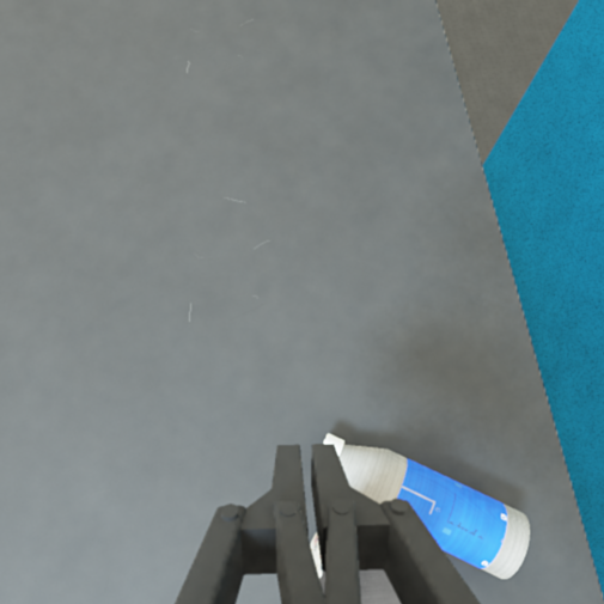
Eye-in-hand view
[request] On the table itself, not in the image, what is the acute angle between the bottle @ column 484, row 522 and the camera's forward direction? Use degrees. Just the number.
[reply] 68
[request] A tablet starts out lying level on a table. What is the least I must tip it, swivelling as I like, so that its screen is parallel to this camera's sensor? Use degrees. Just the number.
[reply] 24
